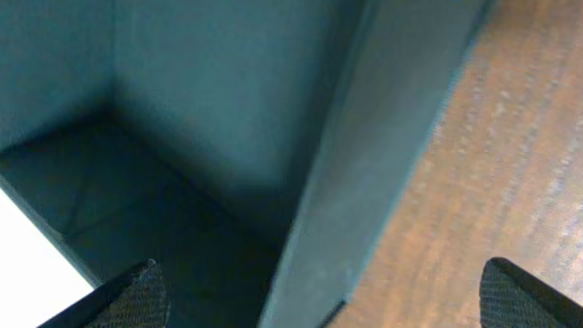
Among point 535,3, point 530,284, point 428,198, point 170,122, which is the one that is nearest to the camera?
point 530,284

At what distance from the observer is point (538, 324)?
68 mm

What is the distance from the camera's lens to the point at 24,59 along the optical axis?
0.712ft

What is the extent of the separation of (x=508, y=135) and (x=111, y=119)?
228 mm

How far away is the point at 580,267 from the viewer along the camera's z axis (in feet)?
0.481

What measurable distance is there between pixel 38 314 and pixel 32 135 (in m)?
0.211

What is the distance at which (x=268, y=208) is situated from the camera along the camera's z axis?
0.220 m

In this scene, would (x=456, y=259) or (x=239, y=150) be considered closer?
(x=456, y=259)

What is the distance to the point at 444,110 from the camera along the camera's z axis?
0.511 ft

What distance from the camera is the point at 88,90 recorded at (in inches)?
9.95

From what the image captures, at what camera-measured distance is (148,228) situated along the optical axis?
0.221m

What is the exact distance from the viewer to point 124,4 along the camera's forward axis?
23.1 centimetres

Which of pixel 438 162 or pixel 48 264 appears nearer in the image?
pixel 438 162

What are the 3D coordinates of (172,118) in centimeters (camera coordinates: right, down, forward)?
(-6.5, -2.6, 24.1)

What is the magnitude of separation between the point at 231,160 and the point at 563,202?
0.149 meters

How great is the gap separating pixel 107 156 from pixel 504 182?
0.207 metres

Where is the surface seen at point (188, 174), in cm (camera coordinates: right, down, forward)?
(-5.8, 0.5, 25.0)

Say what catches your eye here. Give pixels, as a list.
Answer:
- wall [387,136]
